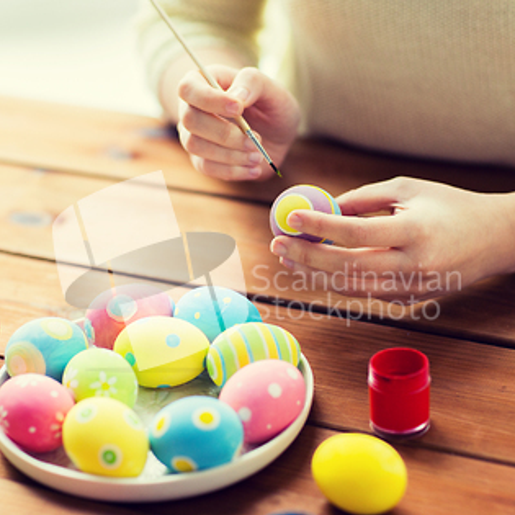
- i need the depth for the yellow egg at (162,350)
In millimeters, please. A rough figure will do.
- I'd say 770 mm.
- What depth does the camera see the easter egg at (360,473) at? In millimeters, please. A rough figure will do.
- It's roughly 686 mm from the lens.
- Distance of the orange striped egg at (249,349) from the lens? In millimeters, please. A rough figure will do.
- Its depth is about 765 mm.
